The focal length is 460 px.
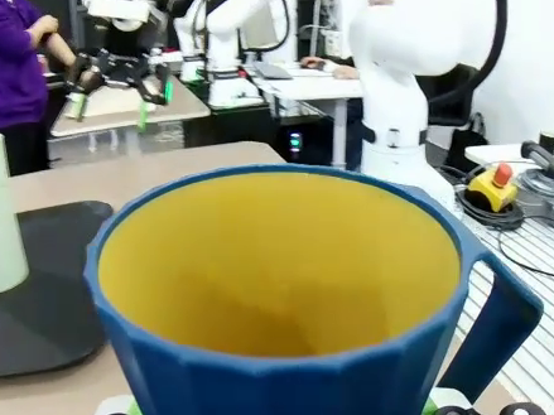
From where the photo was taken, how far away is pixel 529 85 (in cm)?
238.9

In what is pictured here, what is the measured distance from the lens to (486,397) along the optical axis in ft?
0.957

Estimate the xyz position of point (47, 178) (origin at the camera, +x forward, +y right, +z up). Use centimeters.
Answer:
(74.4, -40.8, 5.5)

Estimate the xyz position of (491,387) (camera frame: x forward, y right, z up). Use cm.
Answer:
(30.0, 16.3, -13.5)

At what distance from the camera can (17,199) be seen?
26.10 inches

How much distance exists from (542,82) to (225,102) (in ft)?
6.047

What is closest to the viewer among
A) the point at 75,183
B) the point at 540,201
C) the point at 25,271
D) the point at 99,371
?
the point at 99,371

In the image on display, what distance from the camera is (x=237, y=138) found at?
1.811 meters

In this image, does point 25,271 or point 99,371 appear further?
point 25,271

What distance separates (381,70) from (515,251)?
0.402m

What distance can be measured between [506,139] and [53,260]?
2869 millimetres

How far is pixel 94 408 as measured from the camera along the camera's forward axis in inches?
11.52

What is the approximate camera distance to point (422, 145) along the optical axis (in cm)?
76.3

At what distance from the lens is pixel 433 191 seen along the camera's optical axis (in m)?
0.803

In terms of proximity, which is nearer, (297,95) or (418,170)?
(418,170)

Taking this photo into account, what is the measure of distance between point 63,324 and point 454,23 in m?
0.675

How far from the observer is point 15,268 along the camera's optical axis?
17.16 inches

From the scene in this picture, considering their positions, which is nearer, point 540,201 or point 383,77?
point 383,77

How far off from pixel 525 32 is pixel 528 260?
7.282ft

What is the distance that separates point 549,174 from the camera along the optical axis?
894mm

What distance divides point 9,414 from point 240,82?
63.59 inches

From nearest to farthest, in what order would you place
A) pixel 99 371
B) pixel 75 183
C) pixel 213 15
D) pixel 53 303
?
pixel 99 371, pixel 53 303, pixel 75 183, pixel 213 15

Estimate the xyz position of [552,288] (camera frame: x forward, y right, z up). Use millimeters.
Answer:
(638, 445, -125)
